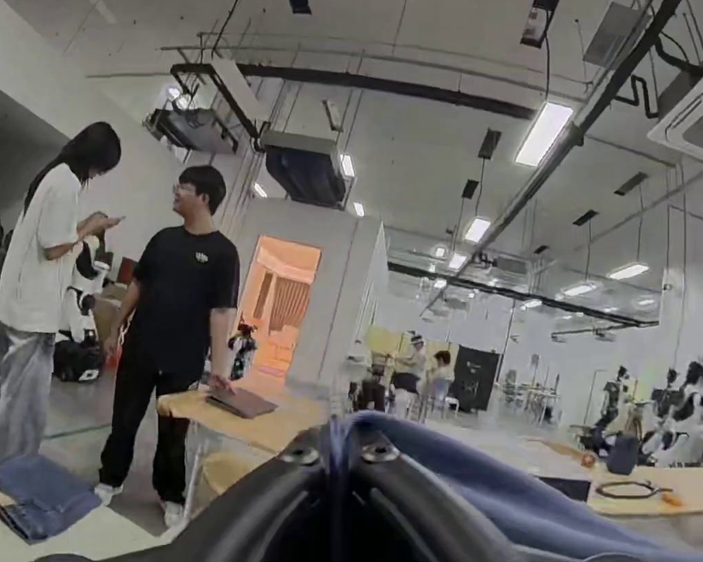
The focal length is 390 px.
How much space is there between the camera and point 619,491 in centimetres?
127.3

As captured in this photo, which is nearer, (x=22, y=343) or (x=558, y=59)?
(x=22, y=343)

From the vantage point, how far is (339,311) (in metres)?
6.346

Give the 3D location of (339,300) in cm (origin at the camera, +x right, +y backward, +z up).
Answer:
(-19.4, -637.9, -31.5)

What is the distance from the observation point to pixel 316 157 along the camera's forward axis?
5217 mm

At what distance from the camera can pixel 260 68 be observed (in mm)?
3938

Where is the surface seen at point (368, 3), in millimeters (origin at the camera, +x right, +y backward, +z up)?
(272, -4370, 3725)

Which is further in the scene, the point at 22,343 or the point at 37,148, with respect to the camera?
the point at 37,148

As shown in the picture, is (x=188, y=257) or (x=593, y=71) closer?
(x=188, y=257)

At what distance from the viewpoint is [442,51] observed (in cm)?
497.6

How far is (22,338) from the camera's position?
113.8cm

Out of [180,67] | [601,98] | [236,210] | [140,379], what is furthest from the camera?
[236,210]

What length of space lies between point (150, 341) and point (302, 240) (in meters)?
5.044

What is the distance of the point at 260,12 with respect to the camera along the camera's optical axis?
16.013 feet

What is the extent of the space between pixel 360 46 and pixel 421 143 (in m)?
2.973

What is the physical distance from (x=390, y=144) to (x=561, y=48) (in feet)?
14.631

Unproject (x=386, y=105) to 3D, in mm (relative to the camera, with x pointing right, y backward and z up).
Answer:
(680, -6845, 3303)

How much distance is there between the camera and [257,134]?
562.4 cm

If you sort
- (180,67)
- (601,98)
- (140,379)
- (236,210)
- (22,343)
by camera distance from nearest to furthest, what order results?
(22,343), (140,379), (601,98), (180,67), (236,210)

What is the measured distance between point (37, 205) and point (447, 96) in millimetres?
3926

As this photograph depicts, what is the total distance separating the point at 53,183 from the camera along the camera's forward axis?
3.800 feet

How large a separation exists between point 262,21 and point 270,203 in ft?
10.195

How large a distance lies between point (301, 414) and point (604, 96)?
361.4 centimetres
